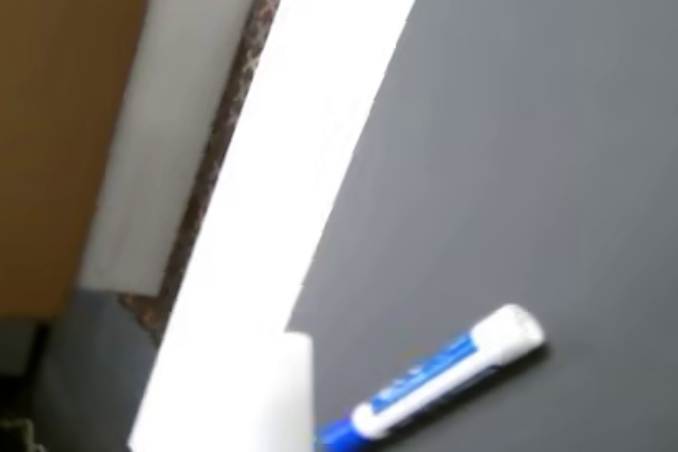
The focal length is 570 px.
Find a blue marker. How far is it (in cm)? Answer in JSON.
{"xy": [500, 339], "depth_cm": 23.6}
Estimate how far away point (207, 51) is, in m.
0.60
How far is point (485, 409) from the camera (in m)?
0.26
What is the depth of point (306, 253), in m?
0.35
